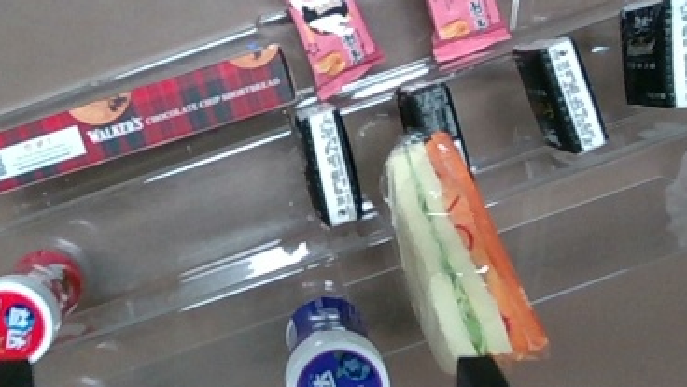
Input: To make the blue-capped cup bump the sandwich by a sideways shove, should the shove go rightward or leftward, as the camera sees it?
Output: rightward
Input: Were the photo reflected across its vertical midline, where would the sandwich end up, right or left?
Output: left
